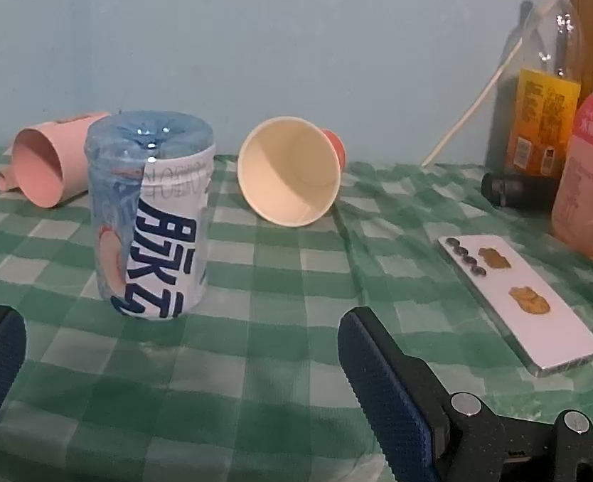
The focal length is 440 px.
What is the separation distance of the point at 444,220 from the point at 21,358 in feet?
1.21

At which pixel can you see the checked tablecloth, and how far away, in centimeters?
(257,375), 21.6 centimeters

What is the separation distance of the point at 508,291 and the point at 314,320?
15.3 centimetres

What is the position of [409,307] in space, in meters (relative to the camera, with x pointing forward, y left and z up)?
(0.280, -0.076, -0.044)

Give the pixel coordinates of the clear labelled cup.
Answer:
(151, 218)

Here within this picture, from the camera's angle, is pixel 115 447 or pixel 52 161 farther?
pixel 52 161

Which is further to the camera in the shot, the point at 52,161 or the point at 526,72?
the point at 526,72

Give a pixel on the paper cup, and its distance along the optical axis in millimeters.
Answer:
[289,171], 385 millimeters

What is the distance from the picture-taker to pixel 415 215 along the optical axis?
40.0cm

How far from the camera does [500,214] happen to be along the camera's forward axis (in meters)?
0.42

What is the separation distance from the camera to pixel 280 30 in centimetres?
44.8

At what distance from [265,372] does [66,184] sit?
0.23 metres

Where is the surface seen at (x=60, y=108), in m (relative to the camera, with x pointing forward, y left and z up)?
(0.455, 0.280, 0.160)

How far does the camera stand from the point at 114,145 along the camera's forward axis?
19.5cm

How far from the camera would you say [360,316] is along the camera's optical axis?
115 mm

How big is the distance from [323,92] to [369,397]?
437mm

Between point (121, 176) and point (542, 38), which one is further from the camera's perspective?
point (542, 38)

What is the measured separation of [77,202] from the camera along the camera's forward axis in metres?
0.35

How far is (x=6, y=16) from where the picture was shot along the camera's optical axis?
38.9 centimetres

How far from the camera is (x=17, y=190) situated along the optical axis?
353mm
